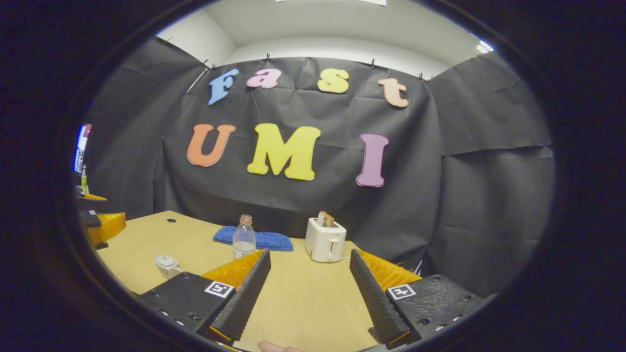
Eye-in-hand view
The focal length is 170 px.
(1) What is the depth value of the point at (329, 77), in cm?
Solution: 85.8
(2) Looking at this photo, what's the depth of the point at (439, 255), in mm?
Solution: 492
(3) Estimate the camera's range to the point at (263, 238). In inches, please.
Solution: 26.0
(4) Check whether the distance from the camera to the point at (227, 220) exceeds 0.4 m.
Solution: Yes.
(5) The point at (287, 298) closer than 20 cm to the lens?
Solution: No.
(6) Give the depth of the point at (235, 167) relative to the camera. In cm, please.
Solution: 78.9
